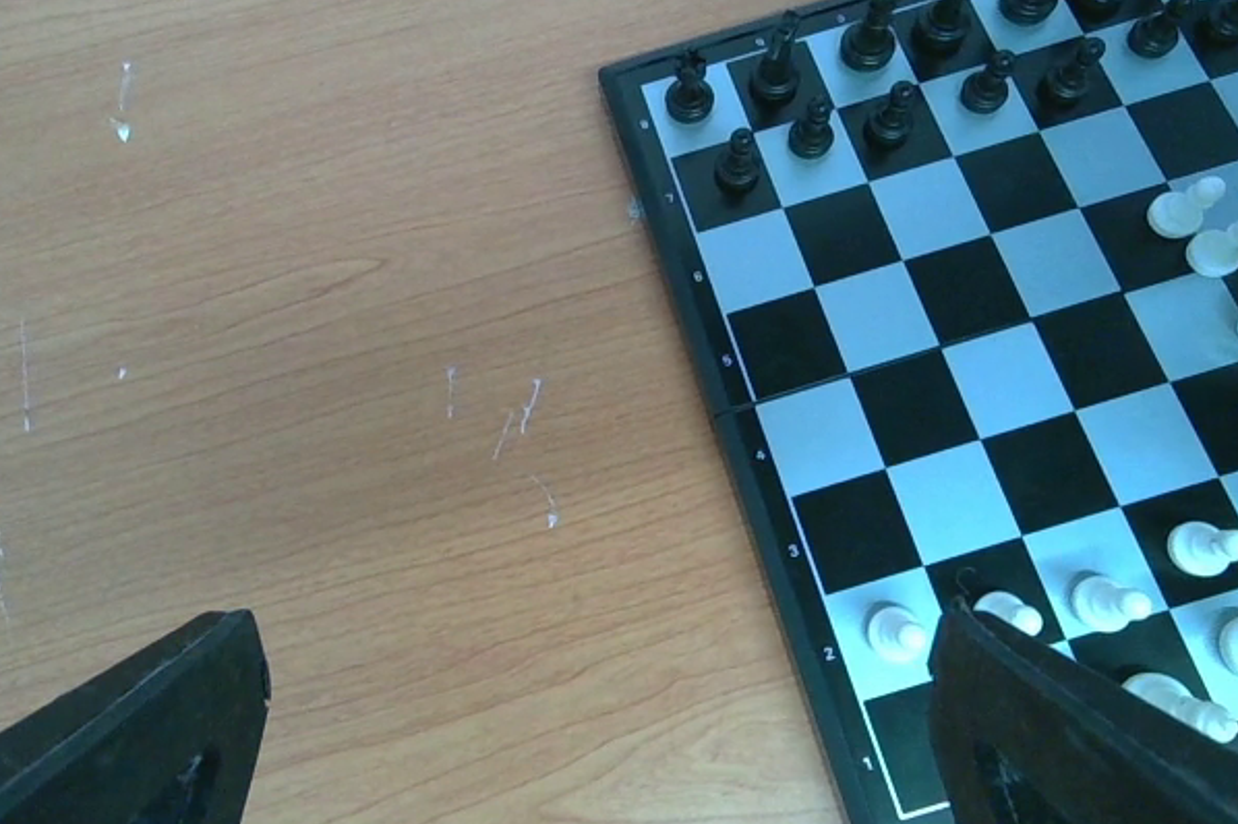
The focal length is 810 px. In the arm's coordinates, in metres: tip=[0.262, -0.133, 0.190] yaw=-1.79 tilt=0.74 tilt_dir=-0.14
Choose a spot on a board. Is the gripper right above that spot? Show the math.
Board: pixel (978, 386)
Where the gripper would land: (636, 637)
Offset right in the picture ≈ 0.112 m
Offset up in the picture ≈ 0.077 m
Picture right, in the arm's axes = (cos(yaw), sin(yaw)) = (cos(-1.79), sin(-1.79)) = (-0.217, -0.976)
Picture up, in the arm's axes = (-sin(yaw), cos(yaw)) = (0.976, -0.217)
Move = offset right × picture right + offset up × picture up = 0.112 × (-0.217, -0.976) + 0.077 × (0.976, -0.217) = (0.051, -0.126) m
Target = tip + move = (0.262, -0.133) + (0.051, -0.126) = (0.313, -0.259) m
Distance to move = √(0.051² + (-0.126)²) = 0.136 m
Lined up (within 0.02 m)? 0.136 ≥ 0.02, so no
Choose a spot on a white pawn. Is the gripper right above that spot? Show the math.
White pawn: pixel (1203, 551)
Where the gripper would land: (636, 637)
Offset right in the picture ≈ 0.167 m
Offset up in the picture ≈ 0.024 m
Picture right, in the arm's axes = (cos(yaw), sin(yaw)) = (cos(-1.79), sin(-1.79)) = (-0.217, -0.976)
Picture up, in the arm's axes = (-sin(yaw), cos(yaw)) = (0.976, -0.217)
Move = offset right × picture right + offset up × picture up = 0.167 × (-0.217, -0.976) + 0.024 × (0.976, -0.217) = (-0.013, -0.168) m
Target = tip + move = (0.262, -0.133) + (-0.013, -0.168) = (0.249, -0.301) m
Distance to move = √((-0.013)² + (-0.168)²) = 0.169 m
Lined up (within 0.02 m)? 0.169 ≥ 0.02, so no
